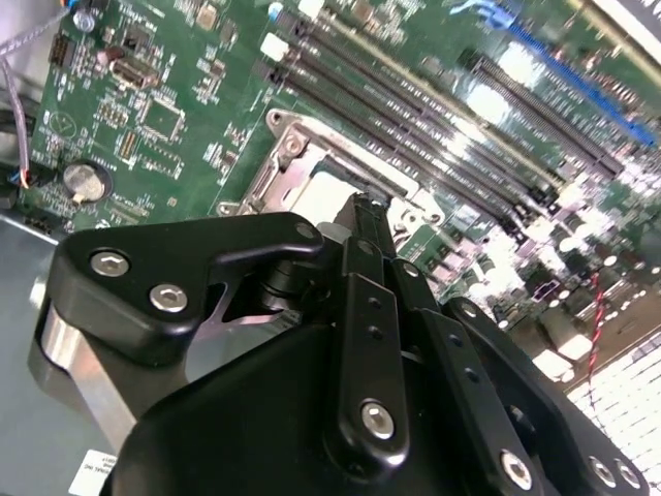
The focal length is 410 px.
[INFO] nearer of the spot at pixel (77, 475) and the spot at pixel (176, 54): spot at pixel (77, 475)
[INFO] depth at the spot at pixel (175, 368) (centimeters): 7.5
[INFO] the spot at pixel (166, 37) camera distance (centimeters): 17.2
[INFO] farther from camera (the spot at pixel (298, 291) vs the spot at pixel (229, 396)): spot at pixel (298, 291)
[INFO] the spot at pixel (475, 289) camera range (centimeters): 22.8
